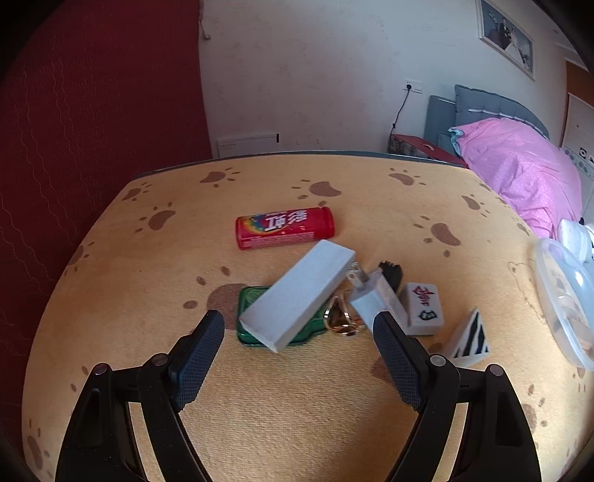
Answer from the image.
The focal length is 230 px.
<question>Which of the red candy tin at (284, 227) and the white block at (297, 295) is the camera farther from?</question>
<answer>the red candy tin</answer>
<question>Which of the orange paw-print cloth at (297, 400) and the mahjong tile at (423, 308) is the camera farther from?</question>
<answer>the mahjong tile</answer>
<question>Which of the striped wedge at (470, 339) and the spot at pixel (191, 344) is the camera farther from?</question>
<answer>the striped wedge at (470, 339)</answer>
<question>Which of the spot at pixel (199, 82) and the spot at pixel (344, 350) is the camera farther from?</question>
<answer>the spot at pixel (199, 82)</answer>
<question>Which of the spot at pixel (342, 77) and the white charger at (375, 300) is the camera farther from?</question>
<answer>the spot at pixel (342, 77)</answer>
